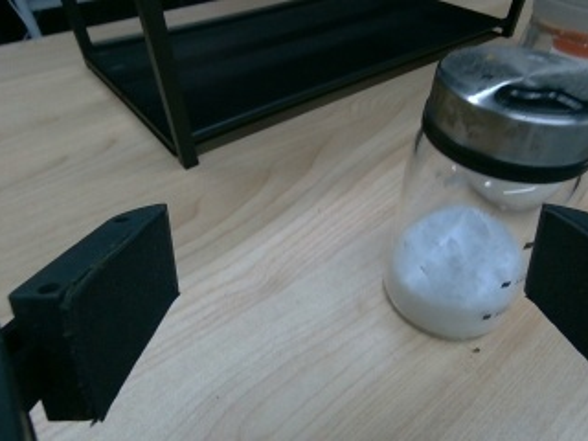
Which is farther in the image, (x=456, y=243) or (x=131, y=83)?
(x=131, y=83)

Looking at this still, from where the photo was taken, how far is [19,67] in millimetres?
336

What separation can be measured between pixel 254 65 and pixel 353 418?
28.1 cm

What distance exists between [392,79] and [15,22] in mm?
2230

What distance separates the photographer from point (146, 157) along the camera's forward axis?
23.8cm

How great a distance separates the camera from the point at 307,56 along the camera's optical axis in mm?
342

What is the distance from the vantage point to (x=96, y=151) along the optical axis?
242mm

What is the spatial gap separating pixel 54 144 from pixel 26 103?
6.7 centimetres

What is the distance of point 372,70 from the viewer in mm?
323

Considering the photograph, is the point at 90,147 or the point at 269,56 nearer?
the point at 90,147

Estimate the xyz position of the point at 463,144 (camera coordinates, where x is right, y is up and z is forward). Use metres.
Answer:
(0.045, 0.020, 0.103)

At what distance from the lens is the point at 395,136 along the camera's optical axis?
0.846 ft

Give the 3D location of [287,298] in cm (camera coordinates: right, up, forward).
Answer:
(-0.2, -3.2, 16.3)

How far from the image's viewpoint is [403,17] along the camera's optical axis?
42.4cm

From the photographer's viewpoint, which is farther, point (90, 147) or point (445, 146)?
point (90, 147)

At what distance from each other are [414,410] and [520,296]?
2.83 inches

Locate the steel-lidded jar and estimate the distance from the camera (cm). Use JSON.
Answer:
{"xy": [502, 204], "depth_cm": 10.8}

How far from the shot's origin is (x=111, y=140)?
251 mm
